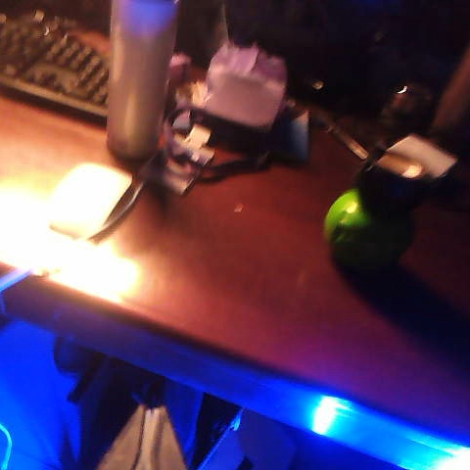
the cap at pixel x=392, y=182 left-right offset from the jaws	right by 0.178 m
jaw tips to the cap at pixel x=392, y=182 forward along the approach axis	0.301 m
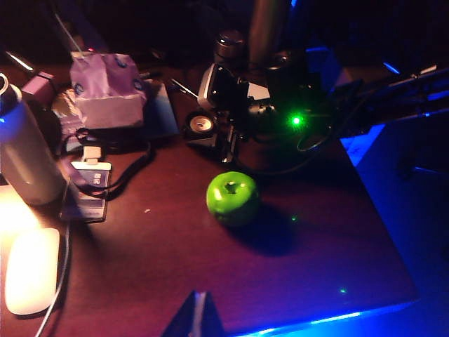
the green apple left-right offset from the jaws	right by 0.010 m
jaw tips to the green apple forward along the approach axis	0.305 m
